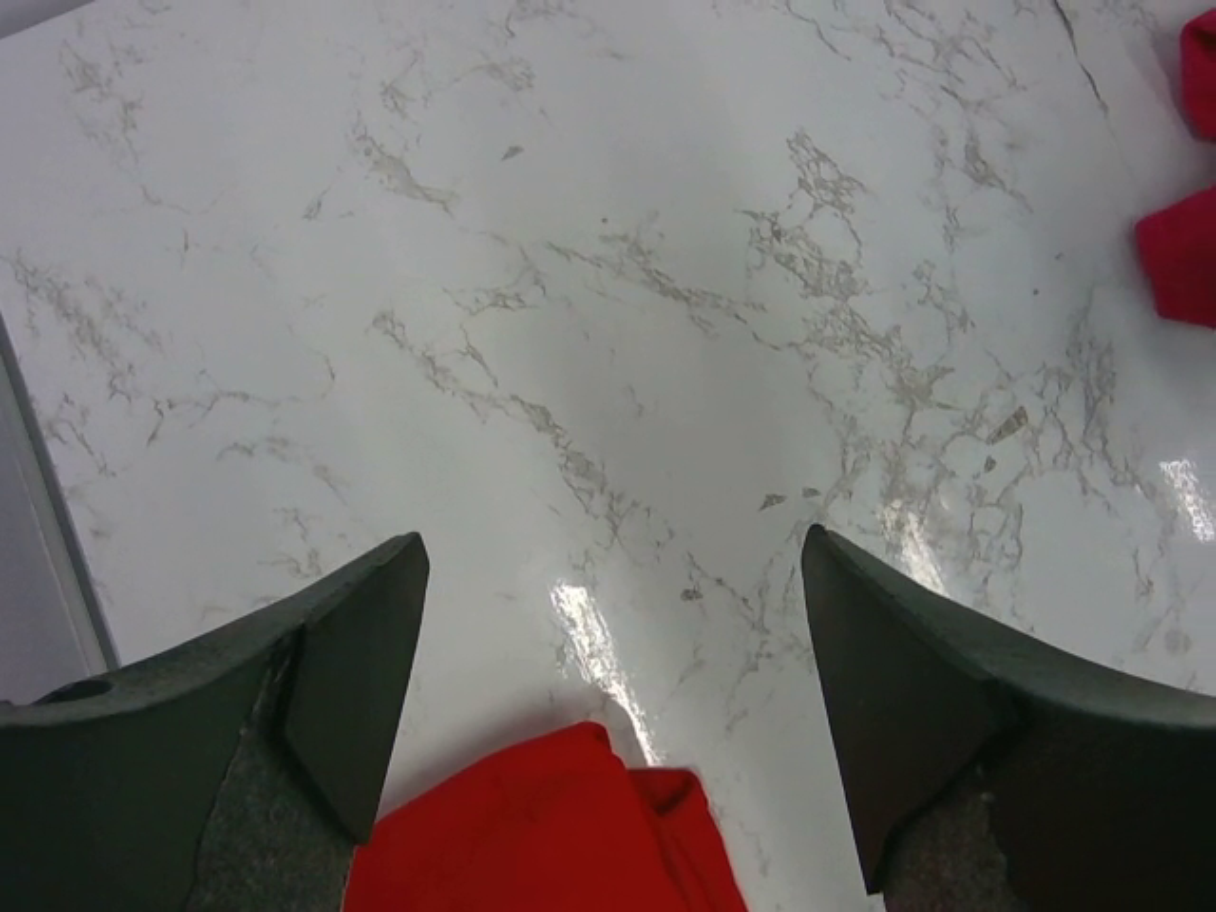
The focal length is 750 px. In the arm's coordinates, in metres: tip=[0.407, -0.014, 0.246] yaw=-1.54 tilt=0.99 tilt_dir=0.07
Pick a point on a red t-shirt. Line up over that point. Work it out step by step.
Red t-shirt: at (540, 838)
Where the gripper would land: (647, 544)
Gap right in the image ≈ -0.046 m
Gap up in the image ≈ -0.127 m
Image right, in the arm's axes = (cos(yaw), sin(yaw)) = (cos(-1.54), sin(-1.54)) = (0.031, -1.000)
Image up, in the arm's axes = (-sin(yaw), cos(yaw)) = (1.000, 0.031)
Move = gap right · image right + gap up · image up = -0.046 · (0.031, -1.000) + (-0.127) · (1.000, 0.031) = (-0.128, 0.042) m
New position = tip + move = (0.407, -0.014) + (-0.128, 0.042) = (0.279, 0.028) m
Distance to move = √((-0.128)² + 0.042²) = 0.135 m
Lined up before the move (within 0.02 m)? 0.135 ≥ 0.02, so no
